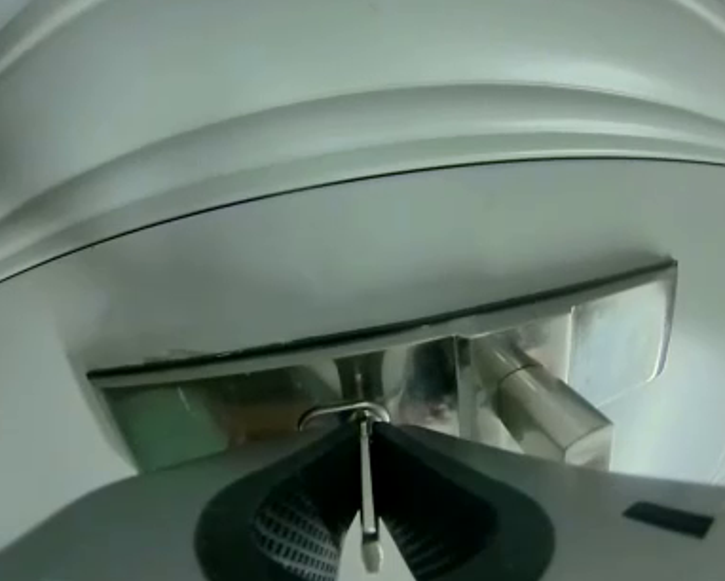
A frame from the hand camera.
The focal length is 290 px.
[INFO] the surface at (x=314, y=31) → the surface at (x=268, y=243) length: 3.0 in
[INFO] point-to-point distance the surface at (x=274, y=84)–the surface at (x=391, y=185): 2.2 in
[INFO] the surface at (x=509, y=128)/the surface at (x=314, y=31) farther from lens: The surface at (x=509, y=128)
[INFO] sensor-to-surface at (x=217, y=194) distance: 3.8 in
